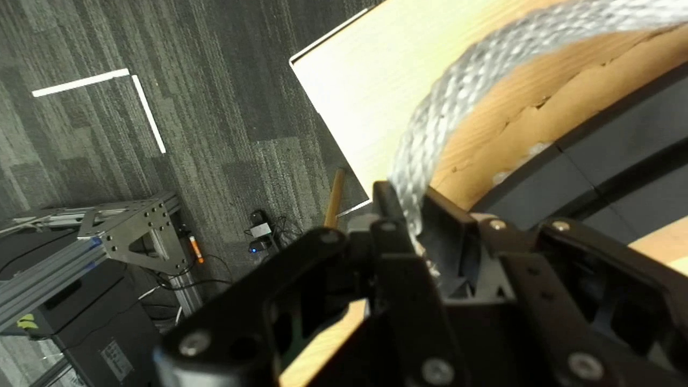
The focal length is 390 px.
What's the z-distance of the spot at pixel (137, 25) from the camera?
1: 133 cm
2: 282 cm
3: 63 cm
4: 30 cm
1
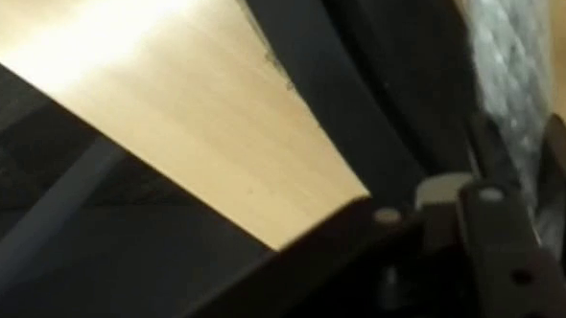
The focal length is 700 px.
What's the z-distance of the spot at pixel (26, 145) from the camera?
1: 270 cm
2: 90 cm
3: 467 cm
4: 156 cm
4
